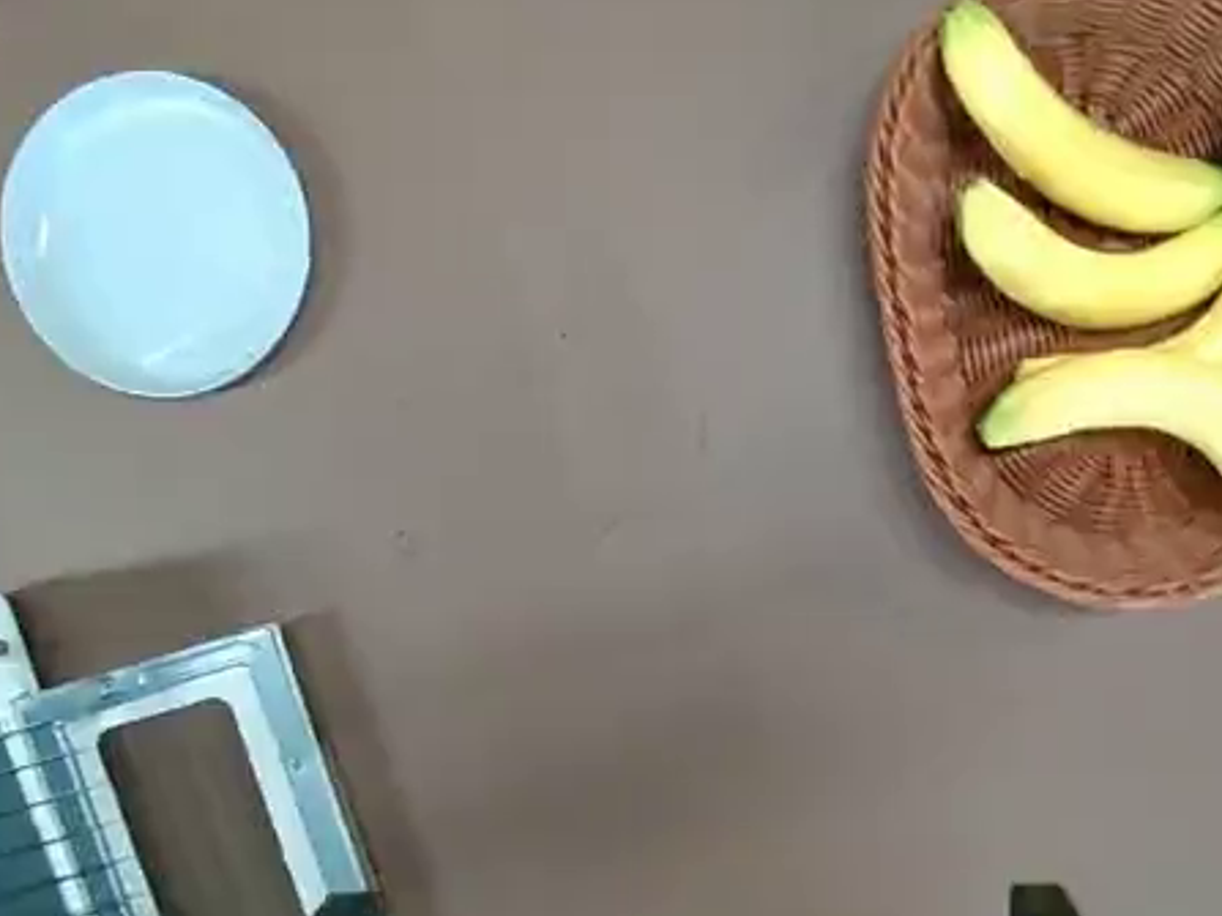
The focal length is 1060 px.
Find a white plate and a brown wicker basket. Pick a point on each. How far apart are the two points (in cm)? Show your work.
White plate: pixel (154, 233), depth ≈ 62.2 cm
Brown wicker basket: pixel (1116, 504), depth ≈ 59.7 cm
Offset across the image ≈ 58.3 cm
Depth offset = 62.2 − 59.7 = 2.5 cm
Total distance = √(offset across the image² + depth offset²) = √(58.3² + 2.5²) = 58.4 cm
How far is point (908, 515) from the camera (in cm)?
62.1
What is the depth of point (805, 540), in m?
0.626
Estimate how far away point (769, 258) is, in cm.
61.0
